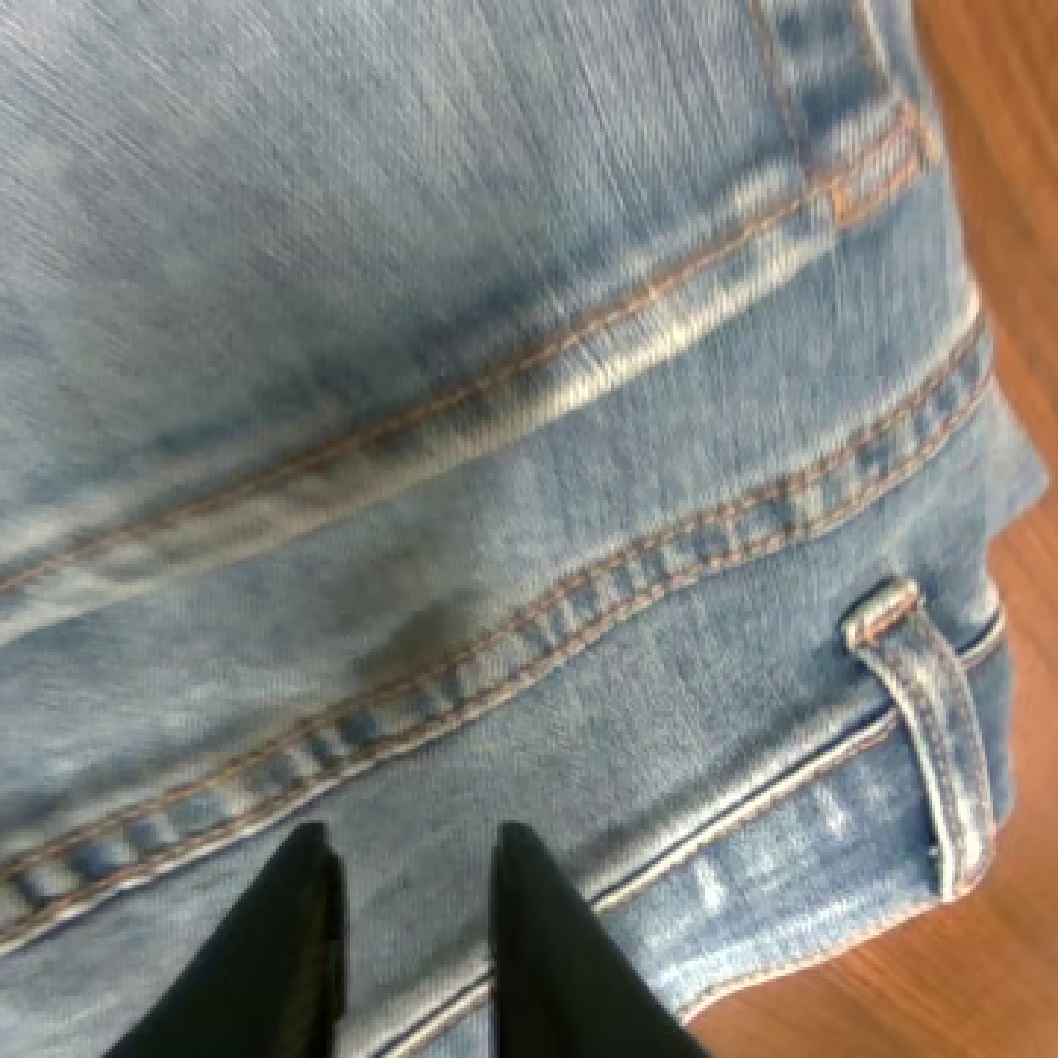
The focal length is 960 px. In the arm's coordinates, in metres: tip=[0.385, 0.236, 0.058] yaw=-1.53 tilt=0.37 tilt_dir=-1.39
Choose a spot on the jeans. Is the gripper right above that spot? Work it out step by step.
Jeans: pixel (221, 415)
Going straight down, the gripper lands at: (263, 577)
Offset right in the picture ~ -0.005 m
Offset up in the picture ~ 0.028 m
Picture right, in the arm's axes = (cos(yaw), sin(yaw)) = (cos(-1.53), sin(-1.53)) = (0.041, -0.999)
Picture up, in the arm's axes = (-sin(yaw), cos(yaw)) = (0.999, 0.041)
Move = offset right * picture right + offset up * picture up = -0.005 * (0.041, -0.999) + 0.028 * (0.999, 0.041) = (0.028, 0.006) m
Target = tip + move = (0.385, 0.236) + (0.028, 0.006) = (0.413, 0.242) m
Length of the move = sqrt(0.028**2 + 0.006**2) = 0.029 m
Lined up (within 0.02 m)? 0.029 >= 0.02, so no
